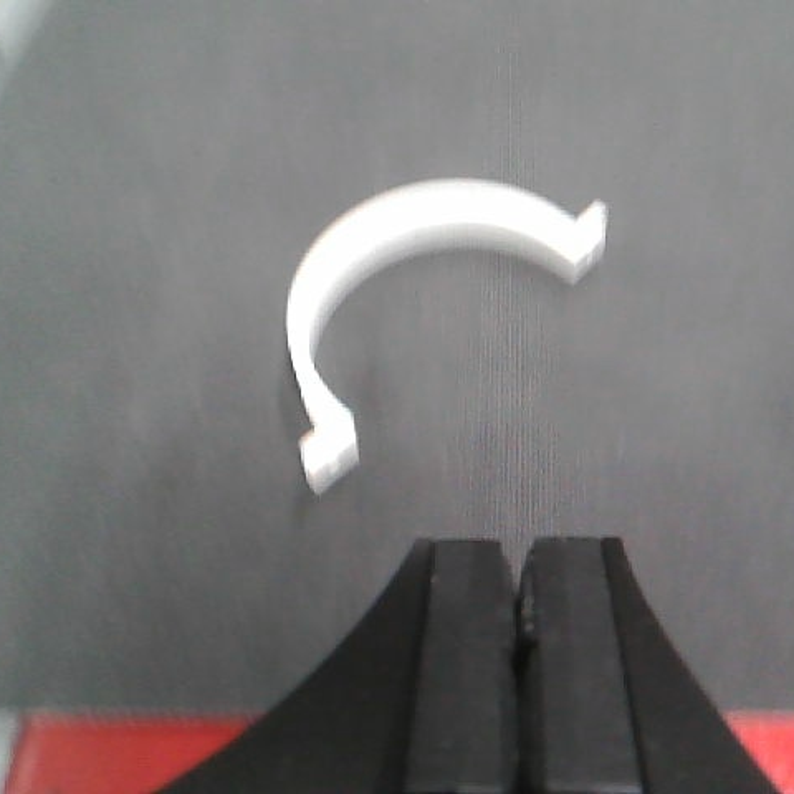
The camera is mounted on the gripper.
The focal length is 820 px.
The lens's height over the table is 33.8 centimeters.
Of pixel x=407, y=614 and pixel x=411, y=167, pixel x=407, y=614 is higher.
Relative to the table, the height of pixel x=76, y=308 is 0.0 centimeters.
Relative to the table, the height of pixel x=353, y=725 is 25.3 centimeters.
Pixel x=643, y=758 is 25.7 centimeters above the table.
